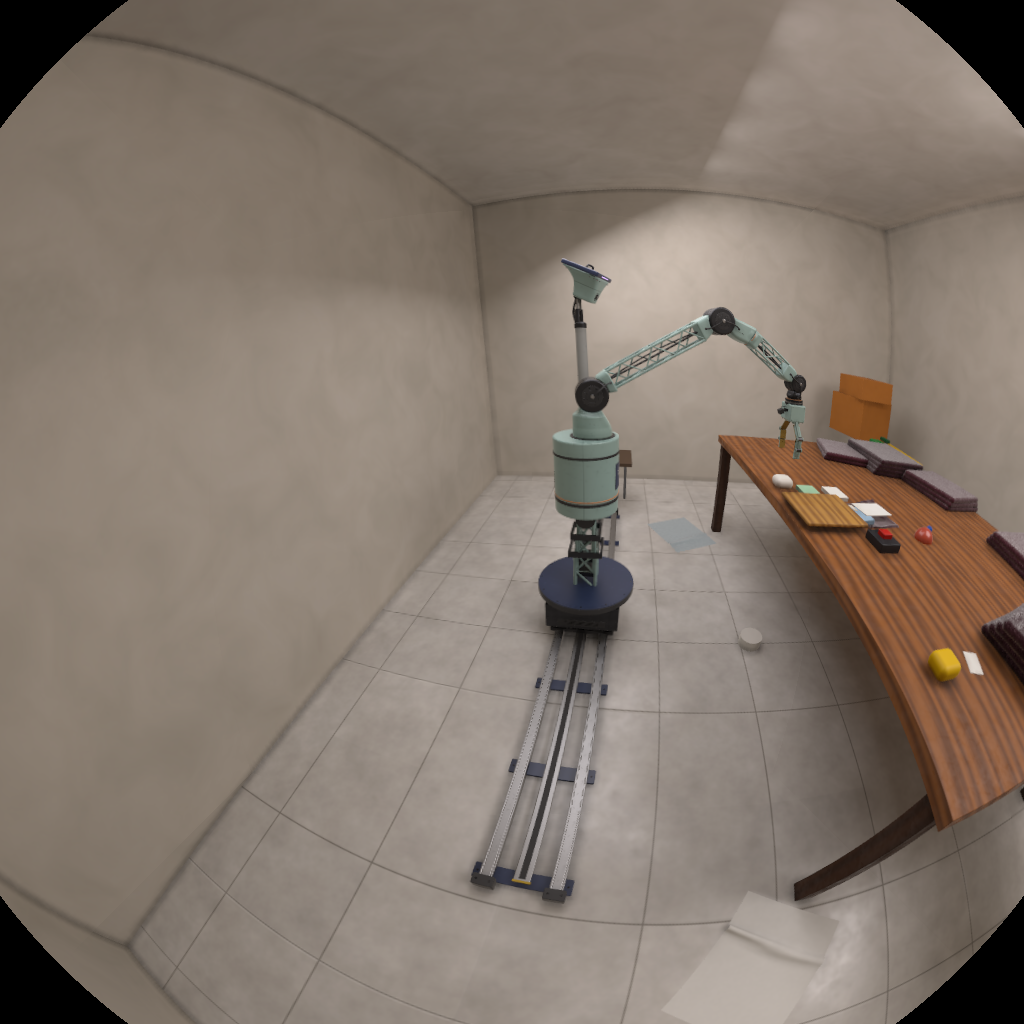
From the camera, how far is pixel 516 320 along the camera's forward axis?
3.524 m

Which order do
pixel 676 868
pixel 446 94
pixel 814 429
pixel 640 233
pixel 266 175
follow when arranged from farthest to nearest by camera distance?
pixel 814 429, pixel 640 233, pixel 446 94, pixel 266 175, pixel 676 868

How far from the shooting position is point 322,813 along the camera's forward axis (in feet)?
3.355

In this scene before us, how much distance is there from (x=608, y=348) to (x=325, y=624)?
3307 mm

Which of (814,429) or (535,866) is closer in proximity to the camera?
(535,866)

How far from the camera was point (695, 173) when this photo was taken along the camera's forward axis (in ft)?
6.883

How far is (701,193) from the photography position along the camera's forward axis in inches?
96.73

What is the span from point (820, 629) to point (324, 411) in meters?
2.875

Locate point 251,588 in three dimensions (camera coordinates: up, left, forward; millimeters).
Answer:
(-308, 1050, 1289)

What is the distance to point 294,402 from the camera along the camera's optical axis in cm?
147.8

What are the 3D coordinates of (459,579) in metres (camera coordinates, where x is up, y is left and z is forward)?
(-0.442, 0.344, 2.486)

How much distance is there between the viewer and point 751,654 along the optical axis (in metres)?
1.585

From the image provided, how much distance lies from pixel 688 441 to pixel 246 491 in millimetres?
3705

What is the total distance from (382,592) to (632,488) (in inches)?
100.01

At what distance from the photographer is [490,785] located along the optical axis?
3.875 feet

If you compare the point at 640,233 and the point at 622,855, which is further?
the point at 640,233

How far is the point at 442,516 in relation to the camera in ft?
9.901

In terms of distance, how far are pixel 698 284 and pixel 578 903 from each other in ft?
14.005

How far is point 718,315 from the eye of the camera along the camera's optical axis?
1.260 m

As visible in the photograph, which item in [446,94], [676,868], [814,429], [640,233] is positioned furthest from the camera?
[814,429]

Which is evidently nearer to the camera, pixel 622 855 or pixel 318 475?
pixel 622 855

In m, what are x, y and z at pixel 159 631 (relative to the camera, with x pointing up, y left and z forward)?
(-0.398, 1.175, 0.860)

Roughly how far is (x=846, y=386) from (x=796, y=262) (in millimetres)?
1319
